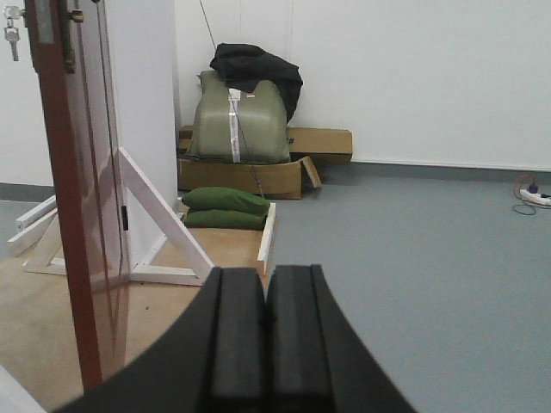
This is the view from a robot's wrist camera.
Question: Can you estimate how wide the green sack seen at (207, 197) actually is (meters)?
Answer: 0.12 m

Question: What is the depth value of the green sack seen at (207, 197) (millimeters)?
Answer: 2273 mm

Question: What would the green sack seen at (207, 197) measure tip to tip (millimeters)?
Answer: 450 mm

